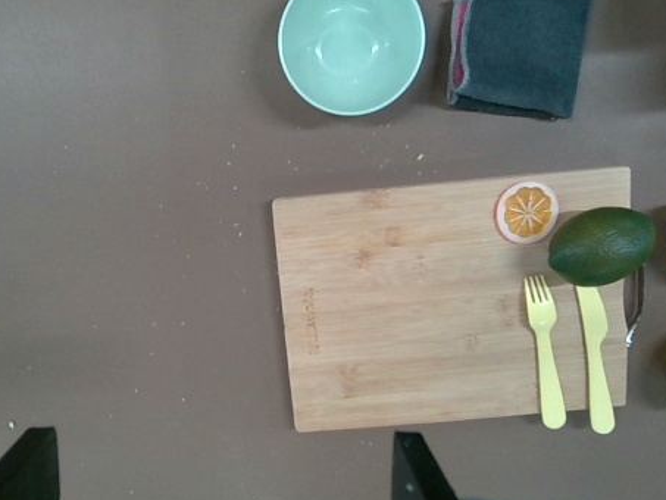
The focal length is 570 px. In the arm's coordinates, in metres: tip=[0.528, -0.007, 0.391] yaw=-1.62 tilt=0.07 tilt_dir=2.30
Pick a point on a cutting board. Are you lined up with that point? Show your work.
Cutting board: pixel (403, 305)
Spot straight below the gripper: (273, 234)
Offset right in the image ≈ 0.124 m
Offset up in the image ≈ -0.070 m
Image right, in the arm's axes = (cos(yaw), sin(yaw)) = (cos(-1.62), sin(-1.62)) = (-0.049, -0.999)
Image up, in the arm's axes = (-sin(yaw), cos(yaw)) = (0.999, -0.049)
Move = offset right * image right + offset up * image up = 0.124 * (-0.049, -0.999) + (-0.070) * (0.999, -0.049) = (-0.076, -0.120) m
Goal = tip + move = (0.528, -0.007) + (-0.076, -0.120) = (0.452, -0.127) m
Distance to move = sqrt((-0.076)^2 + (-0.120)^2) = 0.142 m
Lined up (within 0.02 m)? 0.142 >= 0.02, so no
